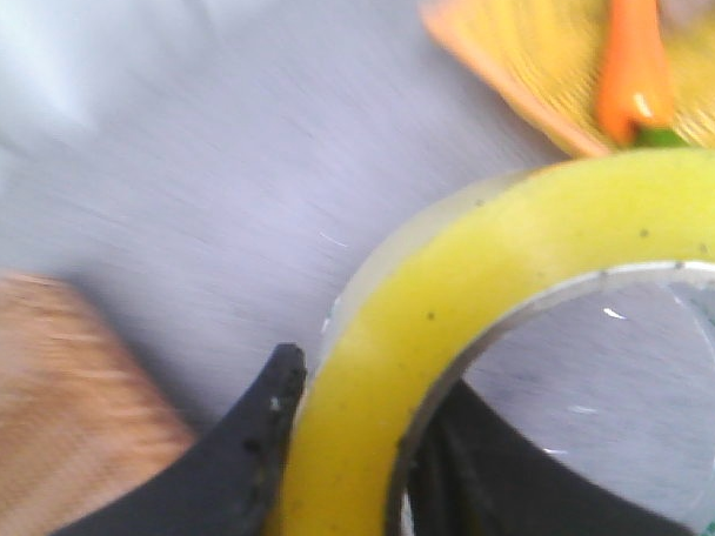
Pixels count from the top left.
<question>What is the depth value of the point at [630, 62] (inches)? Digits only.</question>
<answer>13.8</answer>
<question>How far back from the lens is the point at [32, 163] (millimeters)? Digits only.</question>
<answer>397</answer>
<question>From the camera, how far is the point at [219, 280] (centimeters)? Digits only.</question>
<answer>36.1</answer>
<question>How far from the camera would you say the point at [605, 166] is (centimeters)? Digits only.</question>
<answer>7.9</answer>
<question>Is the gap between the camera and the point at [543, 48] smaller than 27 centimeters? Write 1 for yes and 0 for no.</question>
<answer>0</answer>
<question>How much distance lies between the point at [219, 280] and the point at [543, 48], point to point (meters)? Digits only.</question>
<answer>0.261</answer>
